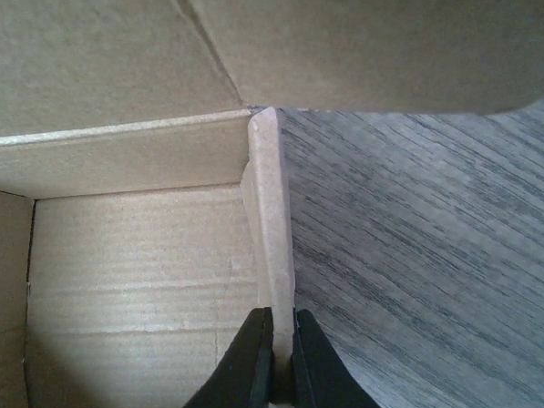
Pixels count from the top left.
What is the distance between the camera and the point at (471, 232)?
Roughly 12.9 cm
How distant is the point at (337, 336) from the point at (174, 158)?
Roughly 8.7 cm
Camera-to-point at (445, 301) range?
Roughly 12.8 cm
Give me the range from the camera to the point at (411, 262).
Roughly 13.1 cm
